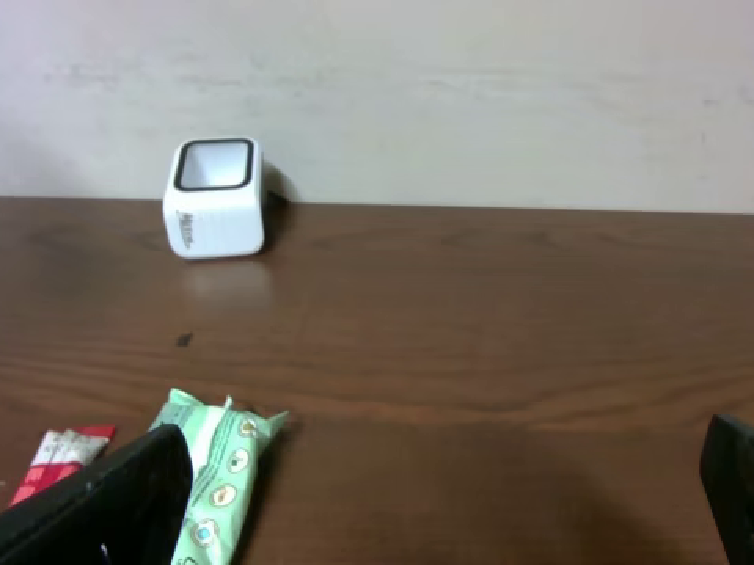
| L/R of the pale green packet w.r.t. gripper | left |
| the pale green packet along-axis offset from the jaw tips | 13.4 cm |
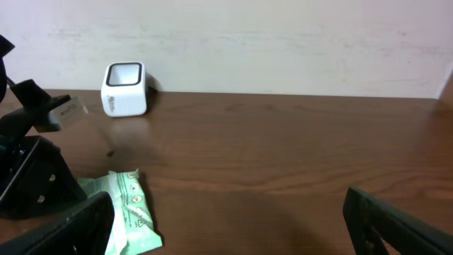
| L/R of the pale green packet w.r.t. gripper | left |
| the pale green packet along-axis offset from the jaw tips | 9.5 cm |
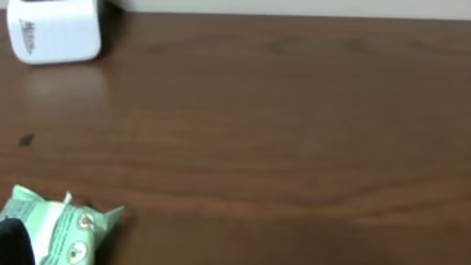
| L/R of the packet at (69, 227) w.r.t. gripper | left |
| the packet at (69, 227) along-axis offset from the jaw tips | 14.1 cm |
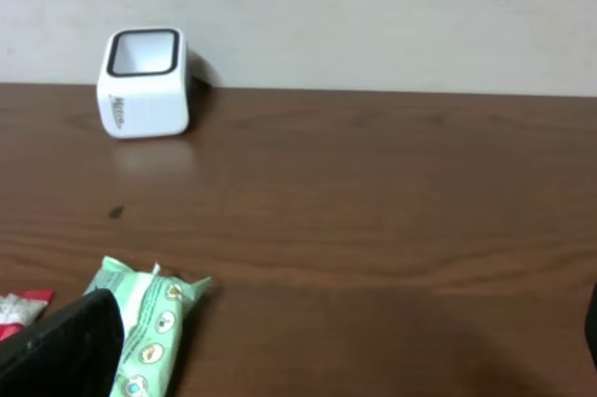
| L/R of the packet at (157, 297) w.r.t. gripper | left |
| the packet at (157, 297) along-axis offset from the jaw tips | 14.1 cm |
